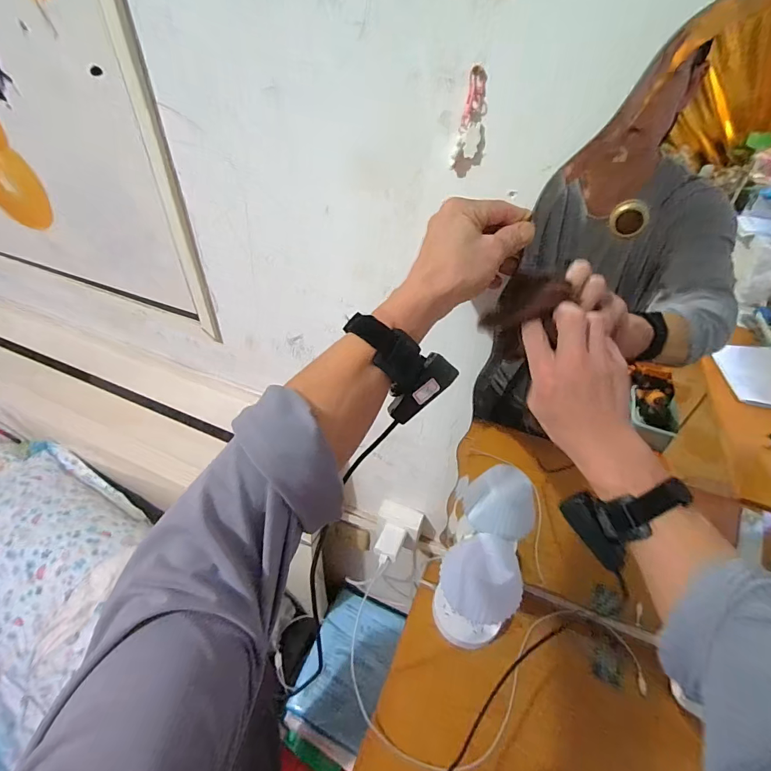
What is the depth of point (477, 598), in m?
0.650
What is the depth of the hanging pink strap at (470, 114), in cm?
37.2
